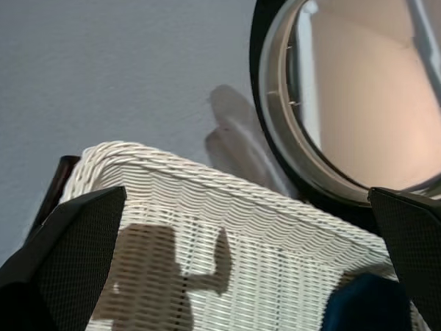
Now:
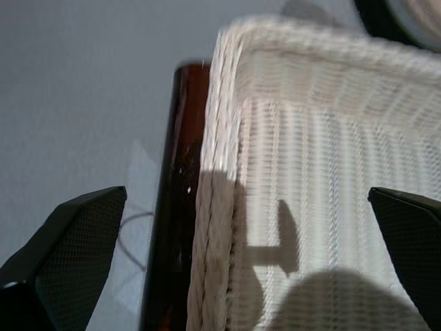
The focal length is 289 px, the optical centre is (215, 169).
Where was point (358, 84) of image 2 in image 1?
[214, 196]
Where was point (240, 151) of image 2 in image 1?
hidden
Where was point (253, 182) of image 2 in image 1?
hidden
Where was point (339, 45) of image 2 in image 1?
[194, 167]
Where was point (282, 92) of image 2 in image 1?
[152, 193]
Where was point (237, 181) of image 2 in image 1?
hidden
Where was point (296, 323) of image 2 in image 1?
out of view
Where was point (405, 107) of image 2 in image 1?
[254, 217]
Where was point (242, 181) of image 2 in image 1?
hidden
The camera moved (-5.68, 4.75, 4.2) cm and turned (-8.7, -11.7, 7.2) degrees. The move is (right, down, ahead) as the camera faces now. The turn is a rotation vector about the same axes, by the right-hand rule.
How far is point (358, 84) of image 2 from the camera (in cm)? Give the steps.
In image 1: (214, 196)
Lens distortion: small
With the camera's turn undone = (214, 196) rotated by (8.7, 11.7, -7.2) degrees = (274, 148)
Disparity in x = 274 - 358 = -84 px
Pixels from centre = 274 - 215 = 59 px
Depth = (focal length · move right - pixels from centre · move ahead) / disparity = (289 · (-5.68) - 59 · 4.2) / (-84) = (-1641.52 - 247.8) / (-84) = -1889.32 / (-84) = 22.5 cm
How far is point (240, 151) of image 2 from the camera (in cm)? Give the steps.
In image 1: hidden, so can't triangulate
Estimated depth ≈ 23.0 cm
